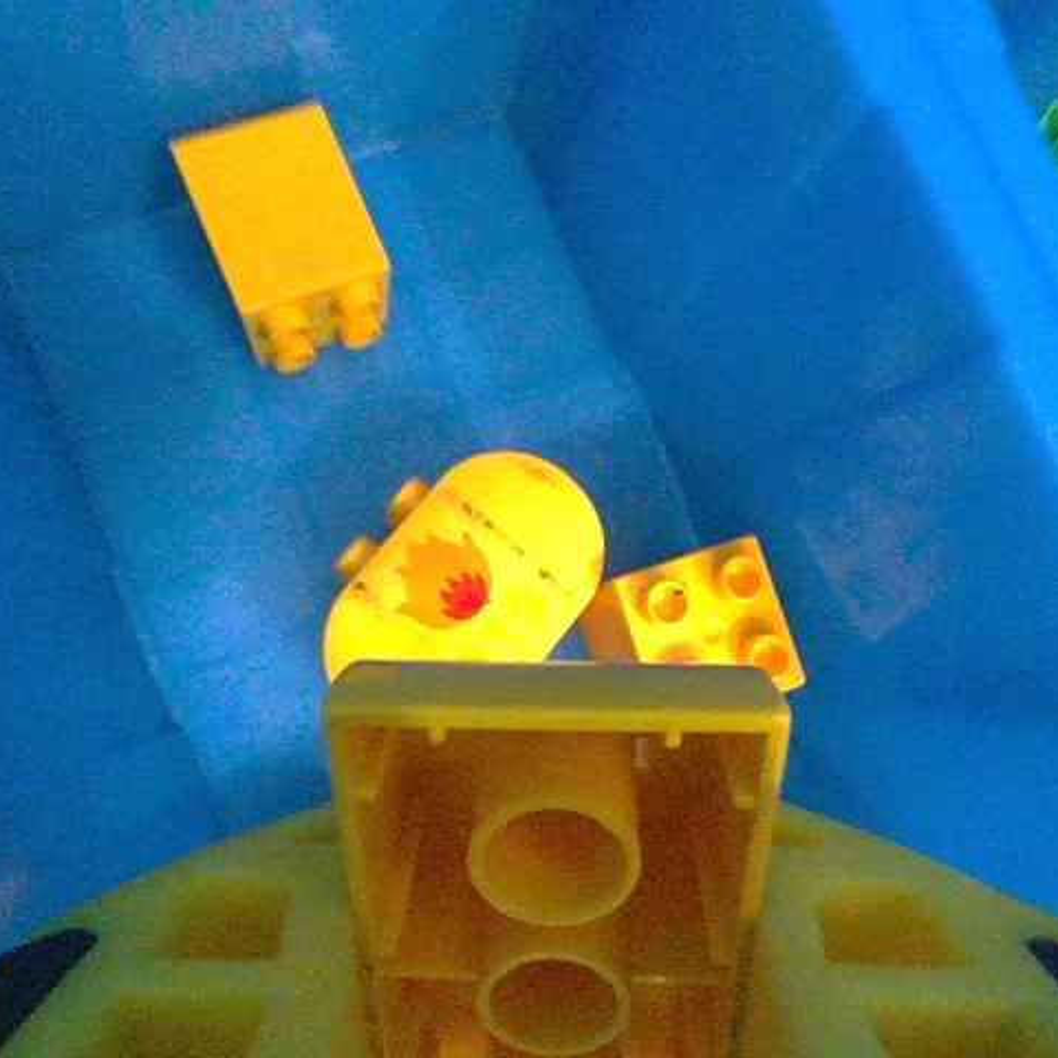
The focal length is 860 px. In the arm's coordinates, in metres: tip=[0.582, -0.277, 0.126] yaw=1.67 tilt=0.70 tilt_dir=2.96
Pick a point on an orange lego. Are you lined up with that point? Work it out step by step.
Orange lego: pixel (486, 571)
Going straight down, the gripper lands at: (553, 842)
Error right in the picture: about 0.002 m
Error up in the picture: about 0.040 m
Picture right, in the arm's axes = (cos(yaw), sin(yaw)) = (cos(1.67), sin(1.67)) = (-0.099, 0.995)
Picture up, in the arm's axes = (-sin(yaw), cos(yaw)) = (-0.995, -0.099)
Move = error right * picture right + error up * picture up = 0.002 * (-0.099, 0.995) + 0.040 * (-0.995, -0.099) = (-0.040, -0.002) m
New position = tip + move = (0.582, -0.277) + (-0.040, -0.002) = (0.542, -0.279) m
Length of the move = sqrt((-0.040)^2 + (-0.002)^2) = 0.040 m
Lined up (within 0.02 m)? 0.040 >= 0.02, so no
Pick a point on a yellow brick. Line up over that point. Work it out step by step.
Yellow brick: pixel (274, 197)
Going straight down, the gripper lands at: (553, 842)
Error right in the picture: about -0.043 m
Error up in the picture: about 0.115 m
Picture right, in the arm's axes = (cos(yaw), sin(yaw)) = (cos(1.67), sin(1.67)) = (-0.099, 0.995)
Picture up, in the arm's axes = (-sin(yaw), cos(yaw)) = (-0.995, -0.099)
Move = error right * picture right + error up * picture up = -0.043 * (-0.099, 0.995) + 0.115 * (-0.995, -0.099) = (-0.110, -0.054) m
New position = tip + move = (0.582, -0.277) + (-0.110, -0.054) = (0.472, -0.331) m
Length of the move = sqrt((-0.110)^2 + (-0.054)^2) = 0.123 m
Lined up before moving (within 0.02 m)? 0.123 >= 0.02, so no
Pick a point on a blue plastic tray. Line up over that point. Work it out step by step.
Blue plastic tray: pixel (746, 258)
Going straight down, the gripper lands at: (553, 842)
Error right in the picture: about 0.042 m
Error up in the picture: about 0.092 m
Picture right, in the arm's axes = (cos(yaw), sin(yaw)) = (cos(1.67), sin(1.67)) = (-0.099, 0.995)
Picture up, in the arm's axes = (-sin(yaw), cos(yaw)) = (-0.995, -0.099)
Move = error right * picture right + error up * picture up = 0.042 * (-0.099, 0.995) + 0.092 * (-0.995, -0.099) = (-0.096, 0.033) m
New position = tip + move = (0.582, -0.277) + (-0.096, 0.033) = (0.486, -0.244) m
Length of the move = sqrt((-0.096)^2 + 0.033^2) = 0.102 m
Lined up before moving (within 0.02 m)? 0.102 >= 0.02, so no
